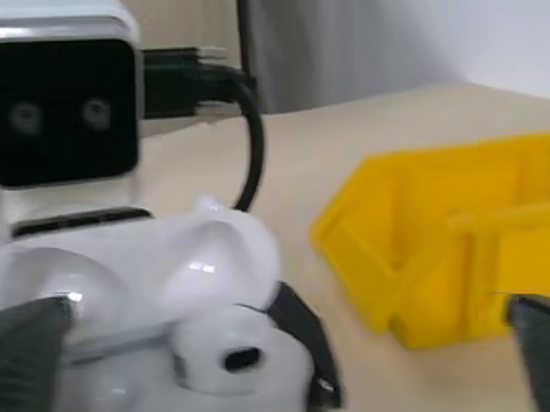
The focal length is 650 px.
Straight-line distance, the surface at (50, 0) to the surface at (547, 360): 0.149 m.
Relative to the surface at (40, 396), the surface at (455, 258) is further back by 0.231 m.
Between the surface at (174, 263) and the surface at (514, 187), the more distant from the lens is the surface at (514, 187).
